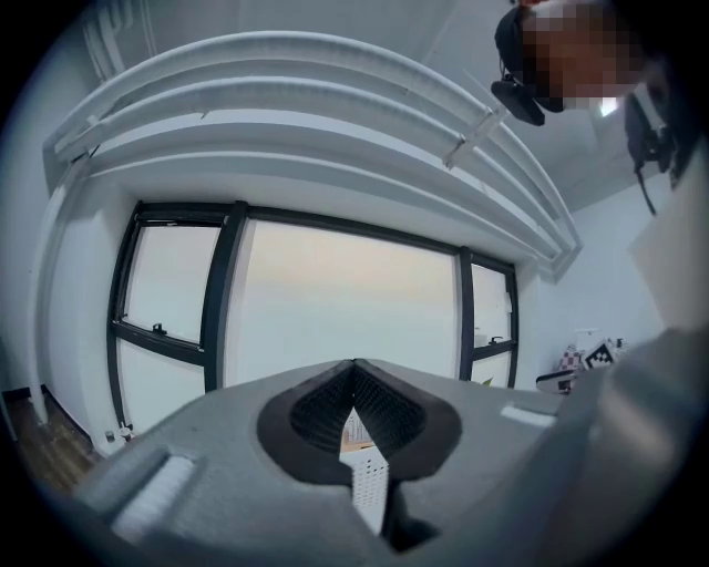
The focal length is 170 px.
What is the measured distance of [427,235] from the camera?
3.653 feet

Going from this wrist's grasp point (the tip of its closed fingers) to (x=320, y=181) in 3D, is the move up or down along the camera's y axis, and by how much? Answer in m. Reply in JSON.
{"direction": "up", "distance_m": 0.514}

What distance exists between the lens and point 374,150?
0.71 metres

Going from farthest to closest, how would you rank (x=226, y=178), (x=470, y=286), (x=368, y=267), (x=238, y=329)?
(x=470, y=286), (x=368, y=267), (x=238, y=329), (x=226, y=178)

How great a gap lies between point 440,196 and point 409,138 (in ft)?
1.41

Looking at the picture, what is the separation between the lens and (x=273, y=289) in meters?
0.89

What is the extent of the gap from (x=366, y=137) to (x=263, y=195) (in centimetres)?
60.1

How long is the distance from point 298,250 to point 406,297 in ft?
2.46

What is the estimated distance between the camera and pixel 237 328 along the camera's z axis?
2.629 ft

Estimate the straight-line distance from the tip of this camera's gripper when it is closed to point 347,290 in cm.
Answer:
88.3

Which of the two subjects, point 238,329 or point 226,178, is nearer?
point 226,178

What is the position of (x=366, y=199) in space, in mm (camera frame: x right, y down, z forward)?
(70, -413, 798)

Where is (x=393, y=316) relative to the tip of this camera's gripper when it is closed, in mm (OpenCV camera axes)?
(257, 173, 930)

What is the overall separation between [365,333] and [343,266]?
429mm

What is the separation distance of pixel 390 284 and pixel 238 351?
0.99 m

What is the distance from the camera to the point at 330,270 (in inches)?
38.89

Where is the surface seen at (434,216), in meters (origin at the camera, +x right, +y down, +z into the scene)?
(0.476, -0.374, 0.875)

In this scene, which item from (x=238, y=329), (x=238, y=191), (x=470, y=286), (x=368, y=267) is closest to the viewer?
(x=238, y=191)

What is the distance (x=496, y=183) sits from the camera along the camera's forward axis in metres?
0.73

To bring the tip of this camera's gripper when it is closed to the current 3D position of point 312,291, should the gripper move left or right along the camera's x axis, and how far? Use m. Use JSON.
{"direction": "left", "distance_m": 0.233}

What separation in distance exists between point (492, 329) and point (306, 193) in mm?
1812

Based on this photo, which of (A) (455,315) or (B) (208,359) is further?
(A) (455,315)

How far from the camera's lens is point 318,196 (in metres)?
0.79

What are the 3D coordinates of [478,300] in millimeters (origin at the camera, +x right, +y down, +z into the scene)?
(1064, 167, 1218)

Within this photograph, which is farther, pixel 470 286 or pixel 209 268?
pixel 470 286

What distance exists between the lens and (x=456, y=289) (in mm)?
1219

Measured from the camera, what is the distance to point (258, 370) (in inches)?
31.17
